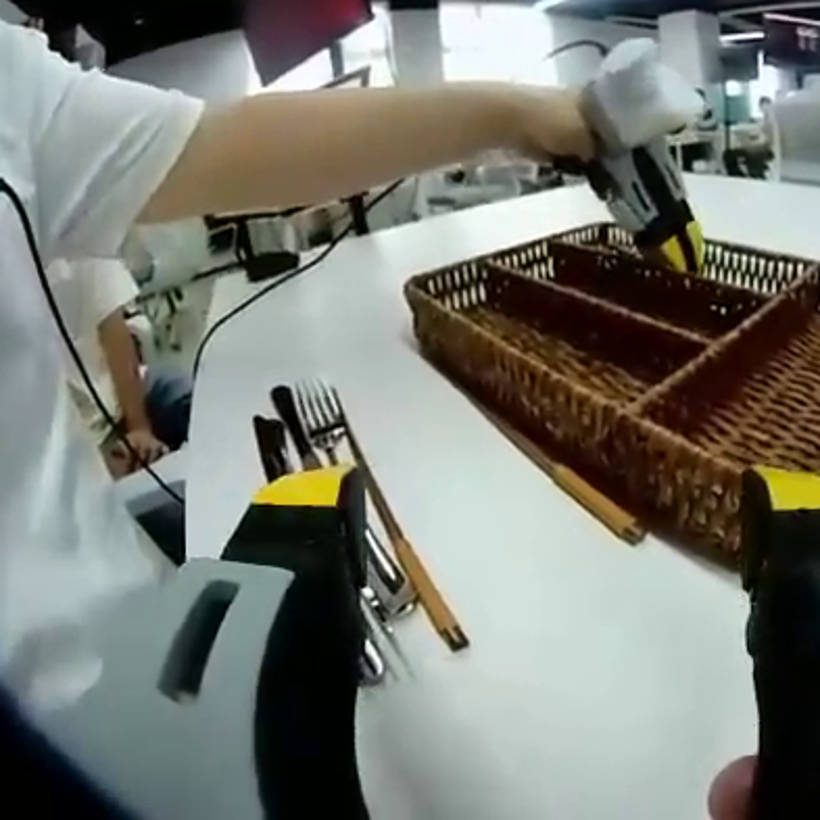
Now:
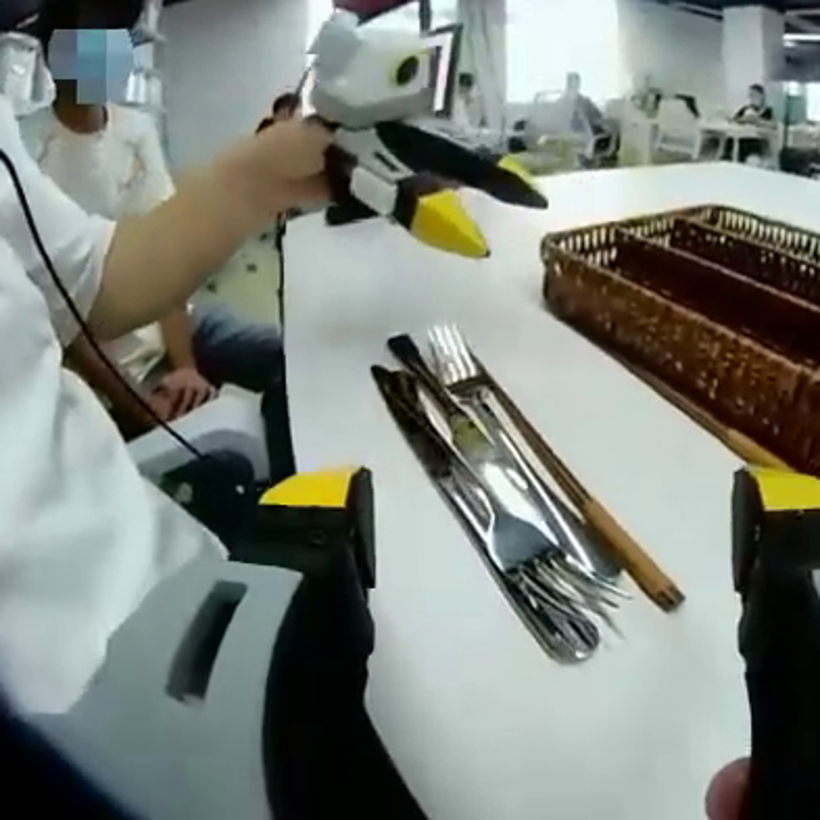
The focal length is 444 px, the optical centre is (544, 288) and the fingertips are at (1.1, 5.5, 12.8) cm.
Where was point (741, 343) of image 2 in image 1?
[557, 379]
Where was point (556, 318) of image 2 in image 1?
[423, 358]
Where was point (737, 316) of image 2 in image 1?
[597, 341]
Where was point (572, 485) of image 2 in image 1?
[391, 525]
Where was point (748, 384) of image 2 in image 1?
[567, 419]
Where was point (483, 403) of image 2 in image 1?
[335, 449]
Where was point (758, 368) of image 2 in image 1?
[574, 403]
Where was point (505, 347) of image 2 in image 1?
[369, 391]
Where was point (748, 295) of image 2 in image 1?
[604, 318]
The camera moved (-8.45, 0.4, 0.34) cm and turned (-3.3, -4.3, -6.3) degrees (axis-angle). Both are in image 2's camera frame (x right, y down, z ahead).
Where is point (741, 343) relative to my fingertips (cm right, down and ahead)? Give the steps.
Match in image 1: (557, 379)
Lens distortion: too large to triangulate
Estimated depth ≈ 20.9 cm
Right of the camera ≈ 10.0 cm
Down from the camera ≈ 2.8 cm
Offset = (right, down, depth) − fingertips = (10.0, 2.8, 20.9) − (1.1, 5.5, 12.8) = (8.9, -2.7, 8.1) cm
Between the fingers? no
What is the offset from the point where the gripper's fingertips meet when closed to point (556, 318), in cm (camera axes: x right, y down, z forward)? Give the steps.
Match in image 1: (423, 358)
Lens distortion: small
With the camera's turn undone = (423, 358) rotated by (3.3, 4.3, 6.3) degrees = (453, 320)
Shift in x = 453 − 556 = -103 px
Pixels from centre = 453 − 544 = -91 px
Depth = (focal length × move right − pixels from centre × move ahead) / shift = (444 × (-8.45) − (-91) × 0.34) / (-103) = (-3751.8 − (-30.94)) / (-103) = -3720.86 / (-103) = 36.1 cm
Right of the camera = (x − centre x) × depth / focal length = (556 − 544) × 36.1 / 444 = 1.0 cm
Down from the camera = (y − centre y) × depth / focal length = (318 − 288) × 36.1 / 444 = 2.4 cm
Offset = (right, down, depth) − fingertips = (1.0, 2.4, 36.1) − (1.1, 5.5, 12.8) = (-0.1, -3.1, 23.3) cm
Between the fingers? no
